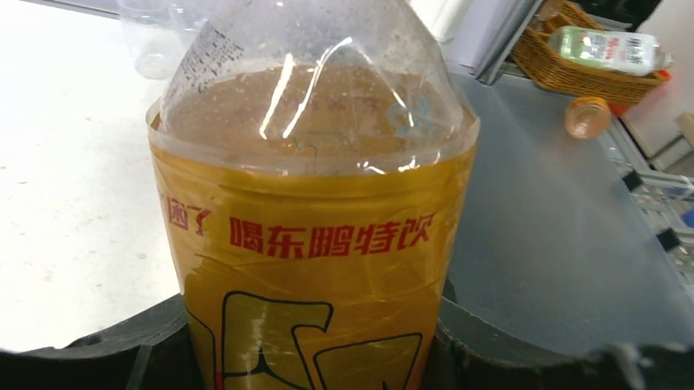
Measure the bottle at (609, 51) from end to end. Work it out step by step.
Real size ≈ 23.2 cm
Edge pixels: (549, 45), (673, 58)
Size in the image = √((673 − 549)² + (58 − 45)²) = 125 px
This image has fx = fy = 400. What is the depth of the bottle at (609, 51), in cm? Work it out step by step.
Distance from the camera = focal length × real size ÷ size in the image = 400 × 23.2 ÷ 125 = 74.2 cm
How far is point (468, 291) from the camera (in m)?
0.466
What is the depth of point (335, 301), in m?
0.070
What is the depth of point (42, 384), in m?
0.048
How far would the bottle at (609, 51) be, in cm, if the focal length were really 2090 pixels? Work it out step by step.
Distance from the camera = focal length × real size ÷ size in the image = 2090 × 23.2 ÷ 125 = 387.9 cm
